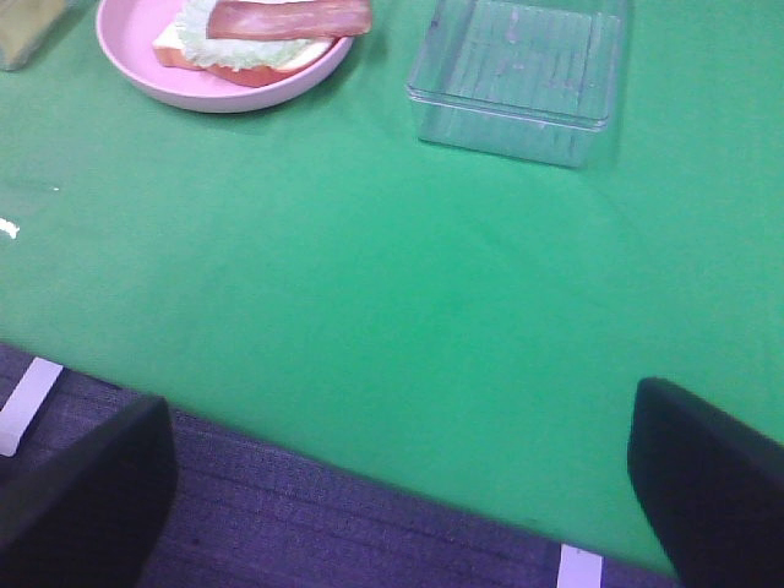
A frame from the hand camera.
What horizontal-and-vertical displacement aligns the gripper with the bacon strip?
left 94 mm; up 83 mm

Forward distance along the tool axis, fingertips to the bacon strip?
382 mm

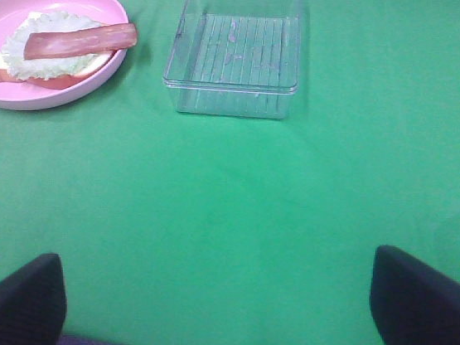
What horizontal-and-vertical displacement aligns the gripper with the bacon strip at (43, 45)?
left 171 mm; up 39 mm

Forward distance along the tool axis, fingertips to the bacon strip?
358 mm

